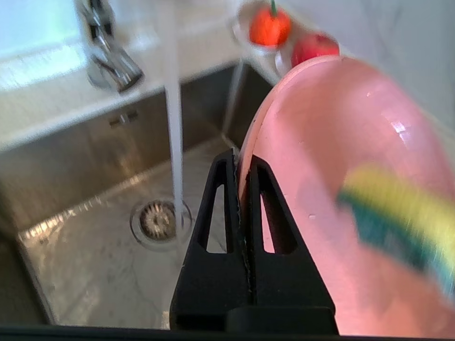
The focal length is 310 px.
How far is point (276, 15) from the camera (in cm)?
55.5
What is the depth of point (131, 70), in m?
0.408
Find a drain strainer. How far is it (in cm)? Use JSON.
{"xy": [152, 214], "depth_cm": 64.3}
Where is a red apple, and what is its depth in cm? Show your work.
Position in the image: (317, 44)
Edge pixels: (292, 52), (335, 41)
Apparent span = √((335 − 292)² + (52 − 41)²) = 44 px
True span ≈ 7.2 cm
Depth = focal length × true span / apparent span = 310 × 7.2 / 44 = 50.7 cm
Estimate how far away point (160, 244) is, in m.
0.613
